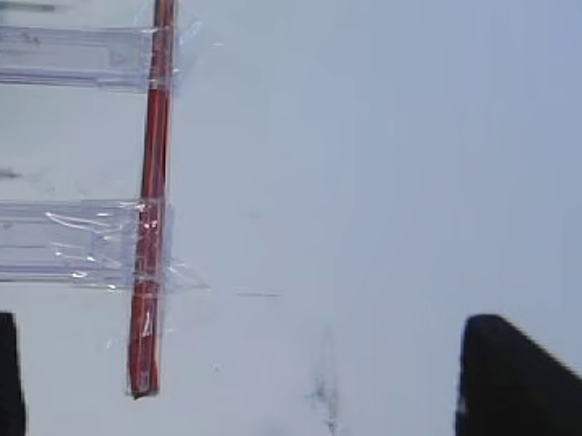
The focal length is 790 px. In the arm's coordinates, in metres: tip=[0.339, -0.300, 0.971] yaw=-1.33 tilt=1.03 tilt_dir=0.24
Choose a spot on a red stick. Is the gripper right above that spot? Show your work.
Red stick: pixel (158, 101)
Where the gripper would land: below the picture
Offset right in the picture ~ -0.037 m
Offset up in the picture ~ 0.193 m
Picture right, in the arm's axes = (cos(yaw), sin(yaw)) = (cos(-1.33), sin(-1.33)) = (0.238, -0.971)
Picture up, in the arm's axes = (-sin(yaw), cos(yaw)) = (0.971, 0.238)
Move = offset right * picture right + offset up * picture up = -0.037 * (0.238, -0.971) + 0.193 * (0.971, 0.238) = (0.179, 0.082) m
Goal = tip + move = (0.339, -0.300) + (0.179, 0.082) = (0.518, -0.218) m
Length of the move = sqrt(0.179**2 + 0.082**2) = 0.197 m
Lined up (within 0.02 m)? 0.197 >= 0.02, so no
